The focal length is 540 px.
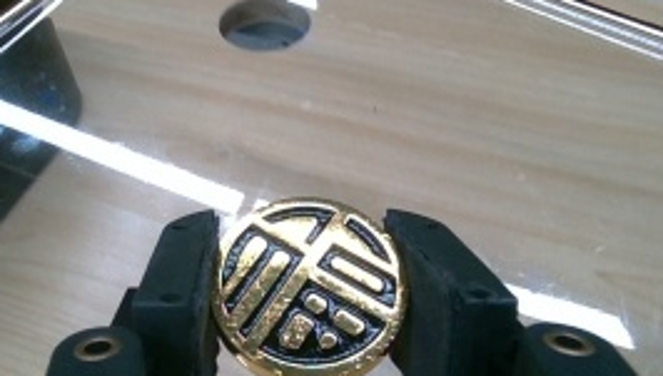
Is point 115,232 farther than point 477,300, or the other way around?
point 115,232

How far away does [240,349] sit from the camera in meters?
0.082

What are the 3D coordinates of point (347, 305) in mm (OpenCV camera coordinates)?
(2, 19, 86)

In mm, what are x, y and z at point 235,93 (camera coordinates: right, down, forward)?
(-47, -46, 264)

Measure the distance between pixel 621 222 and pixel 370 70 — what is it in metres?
0.129

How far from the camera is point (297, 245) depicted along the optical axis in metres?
0.092

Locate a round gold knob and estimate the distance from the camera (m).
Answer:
[310, 292], 0.087 m

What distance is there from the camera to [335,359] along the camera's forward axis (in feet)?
0.269

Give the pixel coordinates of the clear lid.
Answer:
[502,103]

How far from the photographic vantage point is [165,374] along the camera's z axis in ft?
0.222

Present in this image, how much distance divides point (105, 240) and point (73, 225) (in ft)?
0.055

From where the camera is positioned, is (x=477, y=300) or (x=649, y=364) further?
(x=649, y=364)

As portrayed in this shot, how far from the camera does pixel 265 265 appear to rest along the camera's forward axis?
3.57 inches

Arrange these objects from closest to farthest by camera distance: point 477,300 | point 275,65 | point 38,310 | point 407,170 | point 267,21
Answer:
point 477,300 → point 38,310 → point 407,170 → point 275,65 → point 267,21

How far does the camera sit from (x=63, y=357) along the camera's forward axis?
0.196ft

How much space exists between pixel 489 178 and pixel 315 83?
93 millimetres

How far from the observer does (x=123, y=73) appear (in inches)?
10.61

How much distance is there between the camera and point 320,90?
0.878ft

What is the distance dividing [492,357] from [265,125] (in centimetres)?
19.2
